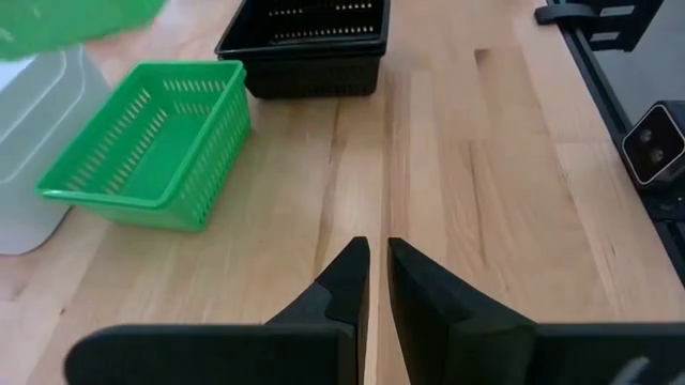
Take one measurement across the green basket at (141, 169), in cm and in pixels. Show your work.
True size ≈ 12.0 cm
Edges: (100, 110), (228, 169)
Size in pixels = √((228 − 100)² + (169 − 110)²) = 141 px
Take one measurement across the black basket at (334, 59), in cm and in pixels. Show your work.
True size ≈ 15.8 cm
Edges: (216, 49), (384, 49)
Size in pixels = 384 − 216 = 168 px
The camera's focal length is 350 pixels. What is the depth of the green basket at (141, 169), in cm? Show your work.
Distance from the camera = focal length × true size / size in pixels = 350 × 12.0 / 141 = 29.8 cm
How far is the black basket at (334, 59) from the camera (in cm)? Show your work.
Distance from the camera = focal length × true size / size in pixels = 350 × 15.8 / 168 = 32.9 cm
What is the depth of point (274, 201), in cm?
29.9
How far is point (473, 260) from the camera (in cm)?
24.6
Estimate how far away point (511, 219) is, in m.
0.26
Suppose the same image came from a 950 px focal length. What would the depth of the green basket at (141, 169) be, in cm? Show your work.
Distance from the camera = focal length × true size / size in pixels = 950 × 12.0 / 141 = 80.9 cm
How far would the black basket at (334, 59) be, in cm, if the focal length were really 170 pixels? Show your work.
Distance from the camera = focal length × true size / size in pixels = 170 × 15.8 / 168 = 16.0 cm
